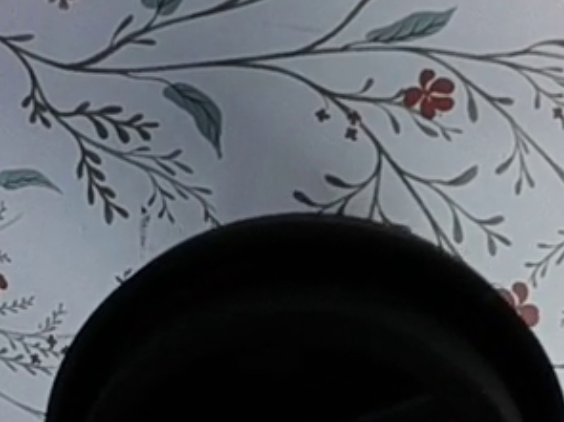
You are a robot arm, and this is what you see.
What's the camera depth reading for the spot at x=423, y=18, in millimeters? approximately 196 millimetres
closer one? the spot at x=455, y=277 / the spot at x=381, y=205 the spot at x=455, y=277
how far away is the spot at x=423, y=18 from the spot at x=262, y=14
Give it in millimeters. approximately 51 millimetres
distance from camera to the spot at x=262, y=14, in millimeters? approximately 199 millimetres
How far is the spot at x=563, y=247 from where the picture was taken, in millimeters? approximately 202 millimetres
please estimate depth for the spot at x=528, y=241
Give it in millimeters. approximately 202 millimetres
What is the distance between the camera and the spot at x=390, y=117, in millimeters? approximately 200 millimetres
